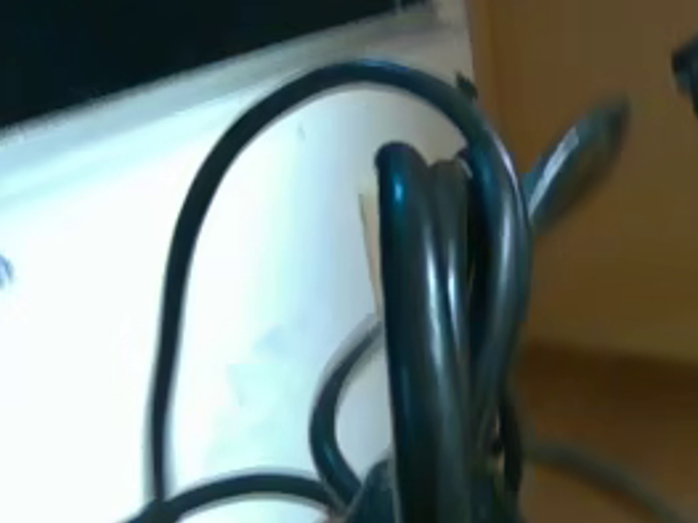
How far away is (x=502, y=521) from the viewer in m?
0.078

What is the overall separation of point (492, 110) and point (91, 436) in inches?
22.25

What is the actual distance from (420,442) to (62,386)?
0.509 metres

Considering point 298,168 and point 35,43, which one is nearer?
point 35,43

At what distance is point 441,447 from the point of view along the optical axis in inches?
2.99

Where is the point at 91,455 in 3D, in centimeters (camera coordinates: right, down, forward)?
(-15.9, 12.1, 57.5)

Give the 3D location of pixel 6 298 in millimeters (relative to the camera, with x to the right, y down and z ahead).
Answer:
(-191, 20, 515)

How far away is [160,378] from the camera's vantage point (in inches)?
23.14

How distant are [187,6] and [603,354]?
1.918 ft

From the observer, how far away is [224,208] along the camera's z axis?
644 mm

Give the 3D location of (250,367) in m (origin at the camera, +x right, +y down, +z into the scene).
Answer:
(-0.073, 0.081, 0.686)

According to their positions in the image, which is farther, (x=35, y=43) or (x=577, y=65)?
(x=577, y=65)

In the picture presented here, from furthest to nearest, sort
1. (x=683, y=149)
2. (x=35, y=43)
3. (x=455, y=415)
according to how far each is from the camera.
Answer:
(x=683, y=149), (x=35, y=43), (x=455, y=415)

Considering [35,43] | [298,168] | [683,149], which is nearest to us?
[35,43]

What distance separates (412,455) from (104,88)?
57.6cm

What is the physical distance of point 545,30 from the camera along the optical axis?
34.13 inches

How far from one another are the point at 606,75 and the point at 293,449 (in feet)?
1.556

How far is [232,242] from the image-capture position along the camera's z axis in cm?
65.5

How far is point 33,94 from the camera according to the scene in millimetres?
566

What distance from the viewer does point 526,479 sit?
0.781m

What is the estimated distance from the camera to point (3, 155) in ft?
1.759

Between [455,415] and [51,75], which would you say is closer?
[455,415]

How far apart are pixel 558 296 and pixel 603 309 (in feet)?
0.185
